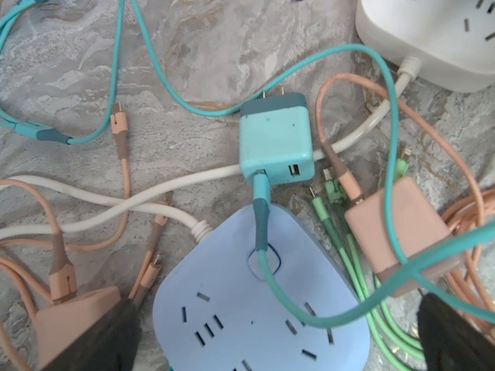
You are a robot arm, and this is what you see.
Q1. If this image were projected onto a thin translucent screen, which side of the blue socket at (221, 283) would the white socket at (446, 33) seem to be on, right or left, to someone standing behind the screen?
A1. left

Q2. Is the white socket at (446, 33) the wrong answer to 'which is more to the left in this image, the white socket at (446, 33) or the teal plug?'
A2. yes

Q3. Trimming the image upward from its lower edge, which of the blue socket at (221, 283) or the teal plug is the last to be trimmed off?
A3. the teal plug

